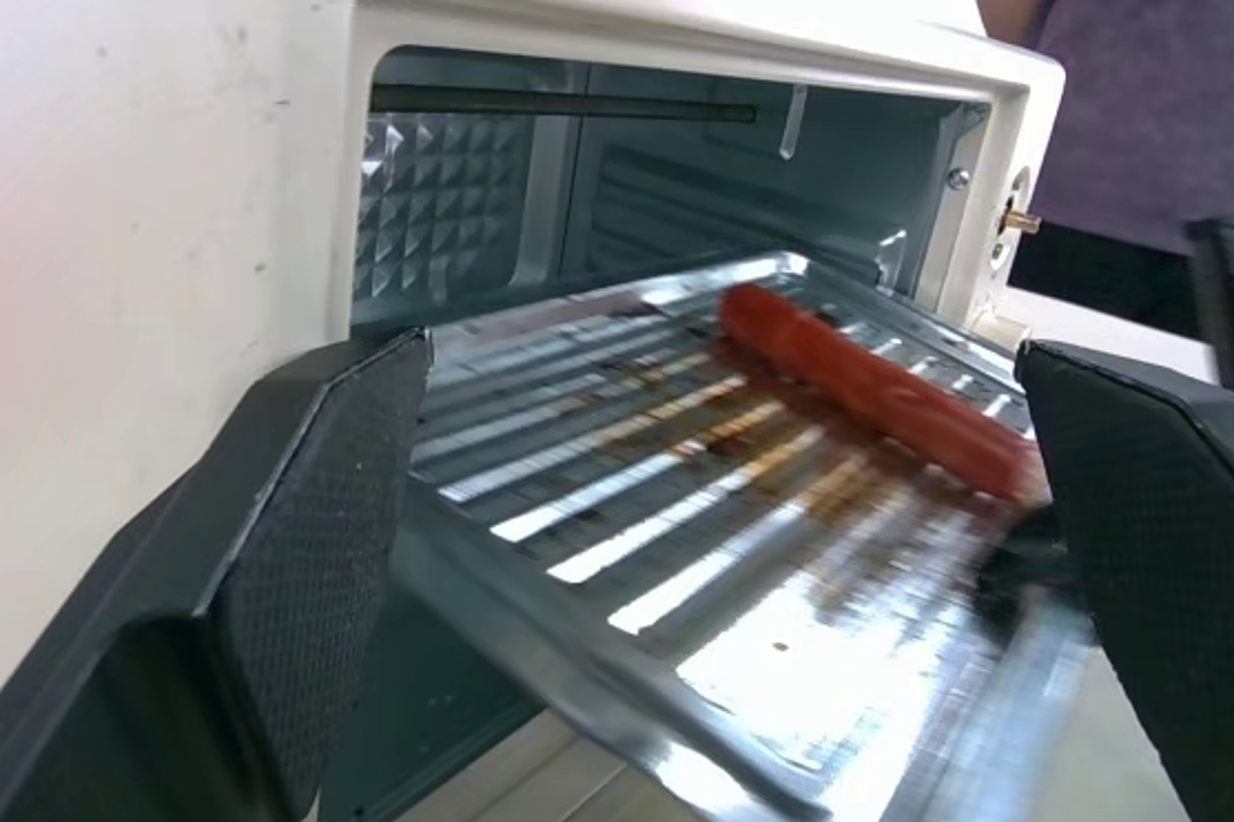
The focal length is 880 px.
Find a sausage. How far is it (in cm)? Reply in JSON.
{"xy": [876, 388], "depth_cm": 25.6}
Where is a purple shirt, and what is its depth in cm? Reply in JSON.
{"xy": [1206, 27], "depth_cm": 77.8}
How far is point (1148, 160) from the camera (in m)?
0.818
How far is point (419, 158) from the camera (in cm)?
36.7
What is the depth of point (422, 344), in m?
0.108
